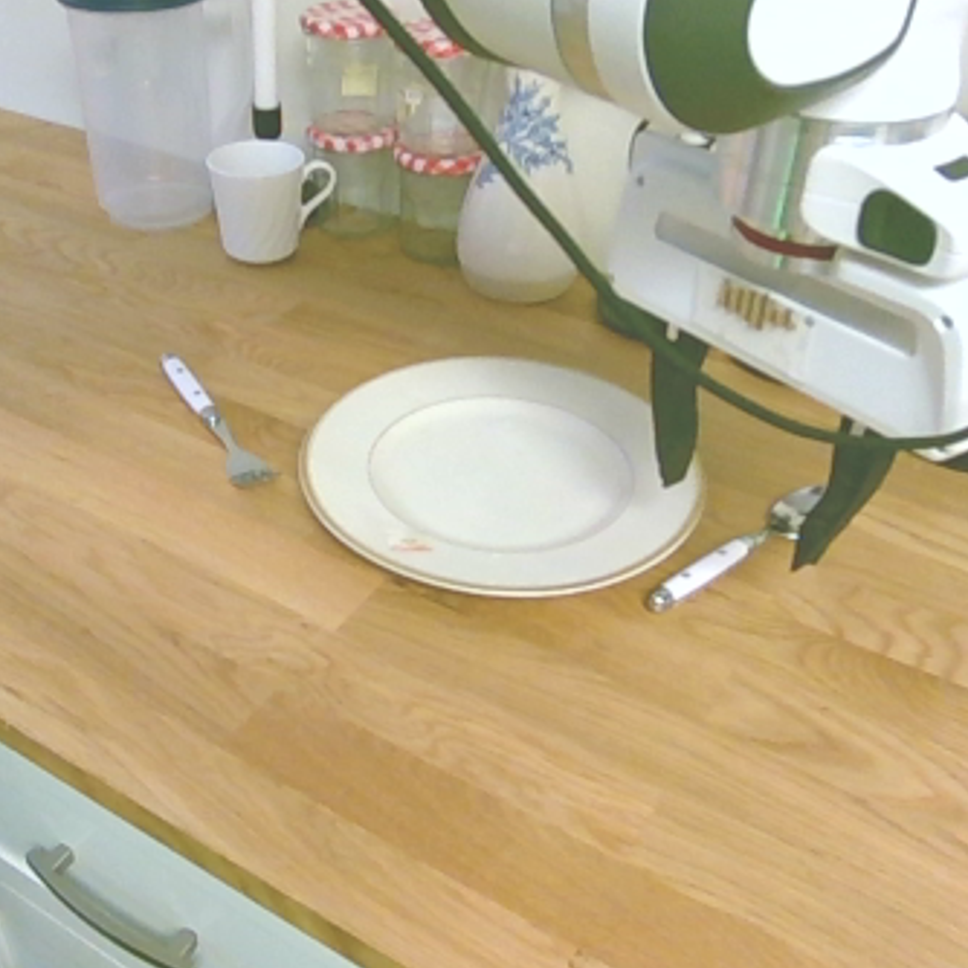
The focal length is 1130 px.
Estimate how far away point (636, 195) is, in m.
0.535
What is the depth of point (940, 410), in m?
0.443
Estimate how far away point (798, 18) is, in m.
0.344
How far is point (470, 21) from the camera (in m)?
0.429
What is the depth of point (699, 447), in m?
0.600
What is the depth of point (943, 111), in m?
0.419
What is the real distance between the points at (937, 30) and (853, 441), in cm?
16.8
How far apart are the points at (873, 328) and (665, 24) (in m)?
0.177
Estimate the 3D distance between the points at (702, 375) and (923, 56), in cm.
19.1
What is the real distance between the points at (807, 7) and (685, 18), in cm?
3.9
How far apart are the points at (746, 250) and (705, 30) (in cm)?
17.3
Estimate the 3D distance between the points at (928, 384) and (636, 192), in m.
0.165
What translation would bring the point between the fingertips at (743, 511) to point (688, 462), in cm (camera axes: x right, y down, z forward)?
-2.2, -2.6, 2.1
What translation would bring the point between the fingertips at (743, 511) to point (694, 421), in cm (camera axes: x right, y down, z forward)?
-2.4, -4.6, 0.4
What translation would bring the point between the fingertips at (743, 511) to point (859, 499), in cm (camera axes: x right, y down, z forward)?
3.5, -0.5, -5.7
